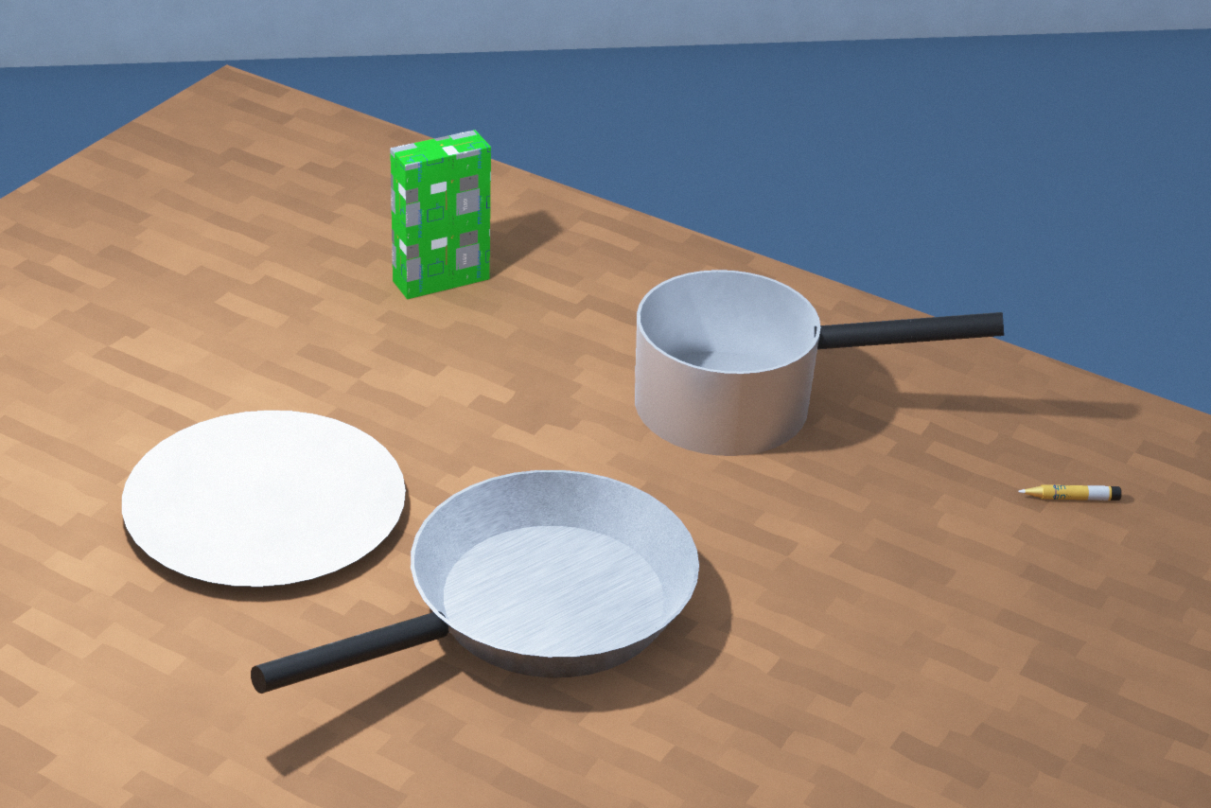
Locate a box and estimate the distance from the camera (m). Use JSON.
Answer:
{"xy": [441, 213], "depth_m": 2.214}

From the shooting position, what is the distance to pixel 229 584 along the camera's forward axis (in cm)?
187.4

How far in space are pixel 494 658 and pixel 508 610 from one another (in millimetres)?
76

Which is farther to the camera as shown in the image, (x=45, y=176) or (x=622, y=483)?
(x=45, y=176)

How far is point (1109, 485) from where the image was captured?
2.056 metres

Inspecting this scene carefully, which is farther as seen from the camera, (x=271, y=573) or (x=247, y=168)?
(x=247, y=168)

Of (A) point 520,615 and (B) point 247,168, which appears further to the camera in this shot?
(B) point 247,168

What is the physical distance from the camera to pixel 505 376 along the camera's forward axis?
7.072ft

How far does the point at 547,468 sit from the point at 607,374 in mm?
161

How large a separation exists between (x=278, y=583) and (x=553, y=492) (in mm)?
255

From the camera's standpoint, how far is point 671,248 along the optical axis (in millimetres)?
2352

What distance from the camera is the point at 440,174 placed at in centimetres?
218.7

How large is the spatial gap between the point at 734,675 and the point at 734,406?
0.975 ft

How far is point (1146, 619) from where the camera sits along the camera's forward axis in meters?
1.909

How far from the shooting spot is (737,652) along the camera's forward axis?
1.854 m

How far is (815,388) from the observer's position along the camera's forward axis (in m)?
2.160

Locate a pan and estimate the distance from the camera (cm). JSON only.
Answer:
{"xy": [532, 579], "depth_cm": 191.1}

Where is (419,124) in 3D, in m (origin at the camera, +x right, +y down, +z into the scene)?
(-0.337, -0.507, 4.083)

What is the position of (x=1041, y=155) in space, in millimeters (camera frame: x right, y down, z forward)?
(791, -451, 4084)
